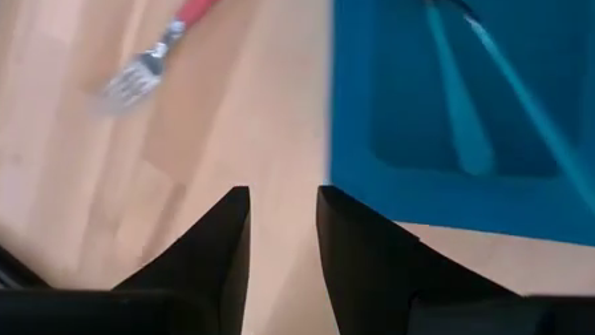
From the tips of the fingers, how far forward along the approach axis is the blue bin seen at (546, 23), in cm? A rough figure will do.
~13cm.
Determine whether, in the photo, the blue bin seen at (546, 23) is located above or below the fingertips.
Above.
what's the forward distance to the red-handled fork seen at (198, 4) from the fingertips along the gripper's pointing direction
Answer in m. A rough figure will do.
~0.20m.
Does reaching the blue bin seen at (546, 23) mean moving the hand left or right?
Right.
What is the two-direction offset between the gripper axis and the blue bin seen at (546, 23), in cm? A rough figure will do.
Right 15cm, up 3cm.
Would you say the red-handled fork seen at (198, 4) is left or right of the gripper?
Left.
